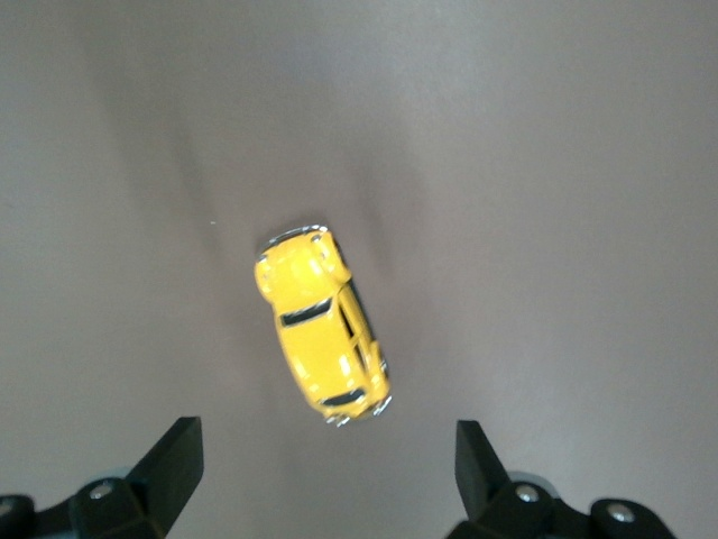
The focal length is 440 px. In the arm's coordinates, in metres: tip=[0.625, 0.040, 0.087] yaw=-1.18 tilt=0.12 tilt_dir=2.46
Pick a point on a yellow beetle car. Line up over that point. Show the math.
Yellow beetle car: at (322, 336)
Where the gripper would land: (351, 368)
Offset right in the image ≈ -0.014 m
Offset up in the image ≈ 0.018 m
Image right, in the arm's axes = (cos(yaw), sin(yaw)) = (cos(-1.18), sin(-1.18)) = (0.381, -0.925)
Image up, in the arm's axes = (-sin(yaw), cos(yaw)) = (0.925, 0.381)
Move = offset right × image right + offset up × image up = -0.014 × (0.381, -0.925) + 0.018 × (0.925, 0.381) = (0.011, 0.020) m
New position = tip + move = (0.625, 0.040) + (0.011, 0.020) = (0.636, 0.060) m
Length of the move = √(0.011² + 0.020²) = 0.023 m
Already lined up (within 0.02 m)? 0.023 ≥ 0.02, so no
